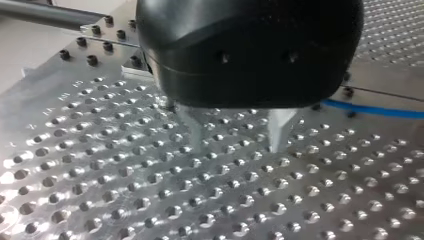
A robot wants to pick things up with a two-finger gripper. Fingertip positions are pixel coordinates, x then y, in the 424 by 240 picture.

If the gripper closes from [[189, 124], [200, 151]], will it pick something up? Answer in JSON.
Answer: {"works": true}

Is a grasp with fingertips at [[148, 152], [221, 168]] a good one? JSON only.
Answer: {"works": false, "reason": "misses"}

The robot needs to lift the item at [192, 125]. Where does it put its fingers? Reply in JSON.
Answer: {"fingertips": [[168, 160], [211, 118]]}

